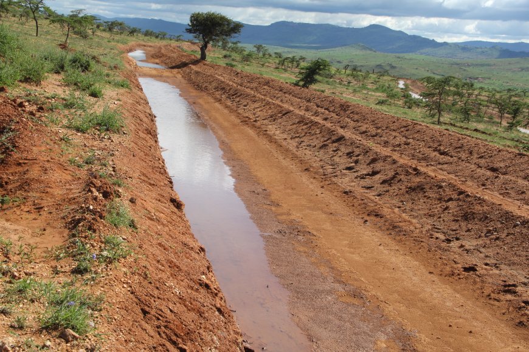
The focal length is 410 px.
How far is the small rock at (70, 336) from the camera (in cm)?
414.5
